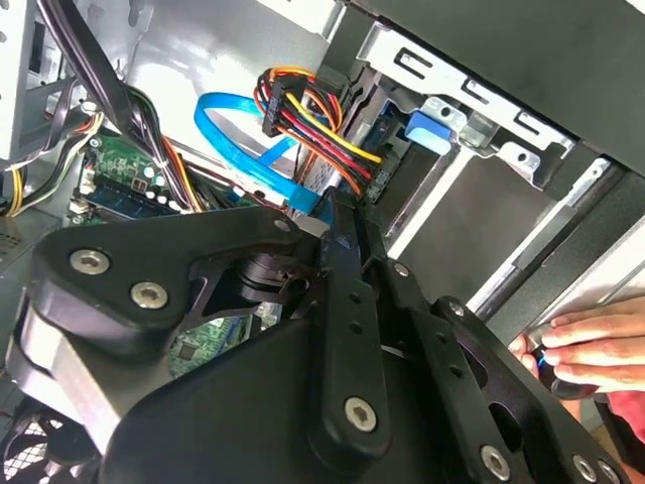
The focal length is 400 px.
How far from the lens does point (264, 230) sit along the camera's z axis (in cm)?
10.5

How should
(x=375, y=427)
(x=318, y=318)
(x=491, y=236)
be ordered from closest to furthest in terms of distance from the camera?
1. (x=375, y=427)
2. (x=318, y=318)
3. (x=491, y=236)

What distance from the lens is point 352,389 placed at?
0.067 m

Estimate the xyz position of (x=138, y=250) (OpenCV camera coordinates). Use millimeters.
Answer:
(-35, 2, 78)

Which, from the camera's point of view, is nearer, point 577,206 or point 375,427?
point 375,427

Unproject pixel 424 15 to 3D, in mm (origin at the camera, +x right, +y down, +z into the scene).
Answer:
(30, -64, 113)

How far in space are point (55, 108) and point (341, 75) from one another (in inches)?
6.90

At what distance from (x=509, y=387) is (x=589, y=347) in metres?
0.333

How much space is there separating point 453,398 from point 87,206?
31.1 centimetres

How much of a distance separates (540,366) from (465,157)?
33.3 centimetres

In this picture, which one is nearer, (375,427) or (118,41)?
(375,427)

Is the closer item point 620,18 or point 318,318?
point 318,318

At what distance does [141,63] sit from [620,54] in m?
0.280

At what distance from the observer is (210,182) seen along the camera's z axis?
272 mm

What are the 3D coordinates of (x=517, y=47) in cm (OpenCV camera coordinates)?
(5.9, -5.7, 11.8)

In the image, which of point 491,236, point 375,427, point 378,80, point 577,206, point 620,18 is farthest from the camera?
point 491,236

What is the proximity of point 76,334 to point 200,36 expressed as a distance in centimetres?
26.0

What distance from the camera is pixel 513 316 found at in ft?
0.559

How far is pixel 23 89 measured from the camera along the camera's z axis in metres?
0.139

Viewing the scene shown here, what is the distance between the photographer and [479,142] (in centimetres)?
15.1

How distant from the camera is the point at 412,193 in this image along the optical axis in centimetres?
16.5

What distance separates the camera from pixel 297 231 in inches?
4.47

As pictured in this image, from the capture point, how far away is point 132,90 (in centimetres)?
22.3
